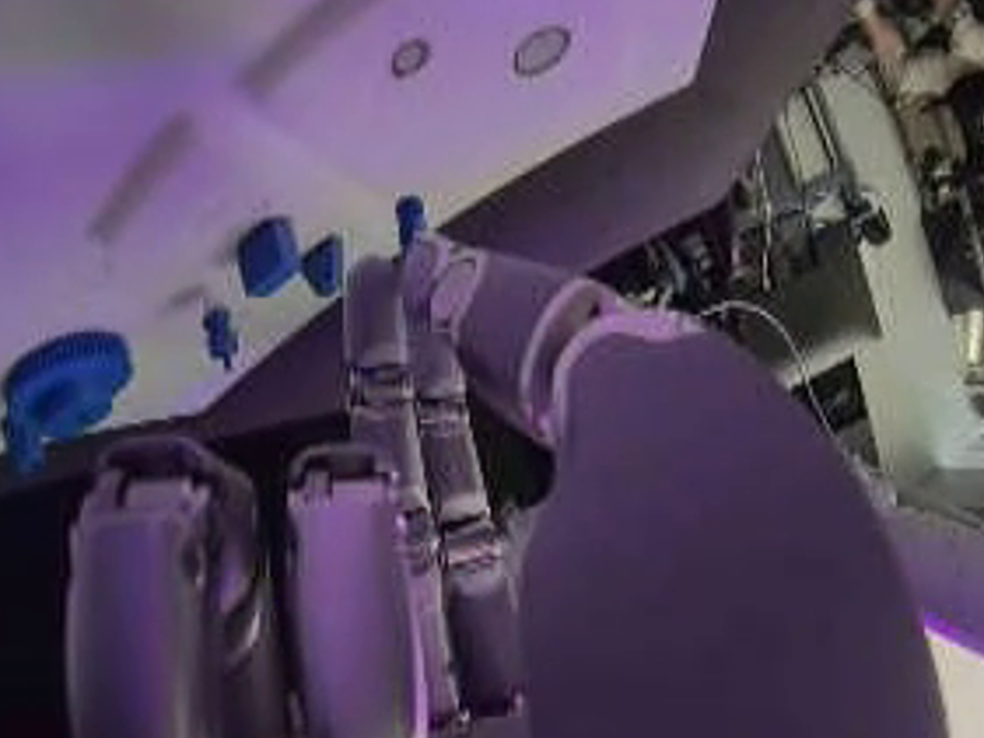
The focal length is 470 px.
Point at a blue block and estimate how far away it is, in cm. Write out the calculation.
Location: (271, 246)
Edge pixels: (259, 225), (276, 289)
Apparent size = √((276 − 259)² + (289 − 225)²) = 66 px
Real size ≈ 2.2 cm
Distance = focal length × real size / apparent size = 470 × 2.2 / 66 = 15.7 cm
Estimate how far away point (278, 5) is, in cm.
8.6
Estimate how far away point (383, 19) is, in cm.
10.3
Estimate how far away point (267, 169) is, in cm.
13.4
